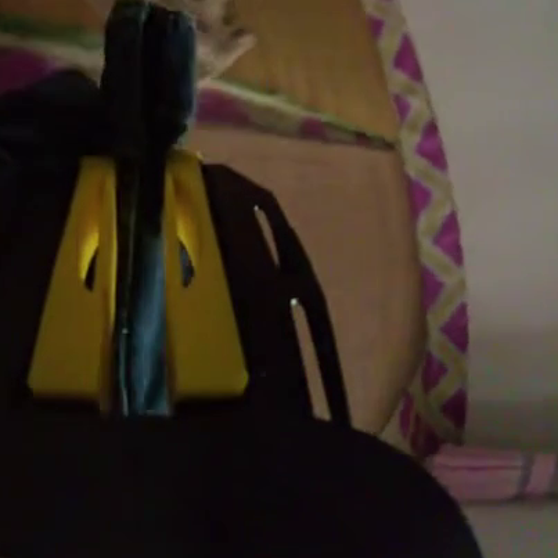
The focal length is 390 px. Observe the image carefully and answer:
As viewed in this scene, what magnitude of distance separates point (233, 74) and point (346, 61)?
0.783m

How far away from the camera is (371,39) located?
5.497 feet

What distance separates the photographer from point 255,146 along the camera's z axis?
2.415 ft

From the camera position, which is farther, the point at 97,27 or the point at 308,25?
the point at 308,25

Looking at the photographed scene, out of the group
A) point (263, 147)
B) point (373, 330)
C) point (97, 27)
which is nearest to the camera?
point (97, 27)

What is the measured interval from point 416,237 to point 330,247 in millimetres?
997

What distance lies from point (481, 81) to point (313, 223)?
4.368 ft

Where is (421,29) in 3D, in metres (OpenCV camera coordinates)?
(0.785, -1.119, 1.665)

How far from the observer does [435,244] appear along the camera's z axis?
1914 mm

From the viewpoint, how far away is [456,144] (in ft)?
5.762

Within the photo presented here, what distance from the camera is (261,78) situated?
30.32 inches

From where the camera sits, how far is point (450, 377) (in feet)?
6.646

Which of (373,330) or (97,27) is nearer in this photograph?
(97,27)

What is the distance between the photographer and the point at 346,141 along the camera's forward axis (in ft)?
3.814

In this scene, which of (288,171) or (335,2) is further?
(335,2)

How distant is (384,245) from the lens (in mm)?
1400

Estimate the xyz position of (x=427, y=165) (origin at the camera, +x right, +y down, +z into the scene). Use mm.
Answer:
(733, -490, 1841)

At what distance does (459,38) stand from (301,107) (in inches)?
49.57

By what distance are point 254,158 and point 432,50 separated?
149.2 centimetres

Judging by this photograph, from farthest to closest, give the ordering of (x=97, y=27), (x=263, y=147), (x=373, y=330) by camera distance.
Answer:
(x=373, y=330)
(x=263, y=147)
(x=97, y=27)

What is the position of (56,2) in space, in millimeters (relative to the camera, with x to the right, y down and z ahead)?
(-270, -346, 353)

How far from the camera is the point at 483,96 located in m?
1.632

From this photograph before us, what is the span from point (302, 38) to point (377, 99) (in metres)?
0.654
